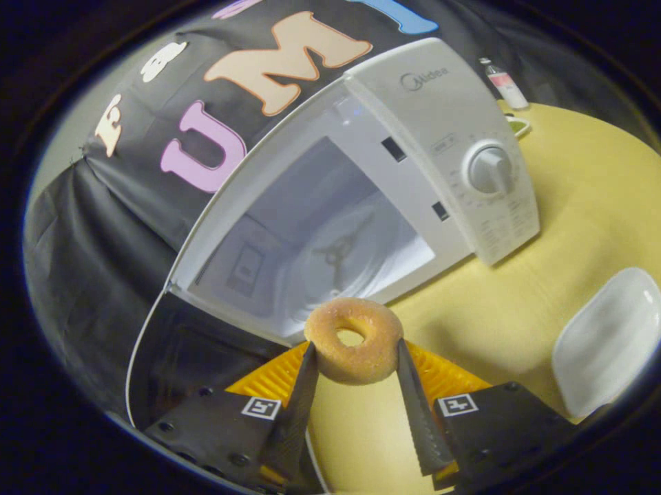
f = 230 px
Need depth of the control dial located at 489,168 from the camera.
1) 2.1 in 2) 9.7 in 3) 4.5 in
3
Depth estimate for the spot at 362,218, please.
1) 26.1 in 2) 14.8 in 3) 46.0 in 4) 8.4 in
2
how far apart the control dial located at 489,168 and the spot at 465,366
1) 4.6 in 2) 7.9 in
2
between the spot at 485,172 and the spot at 193,290 which is further from camera
1) the spot at 485,172 2) the spot at 193,290
2
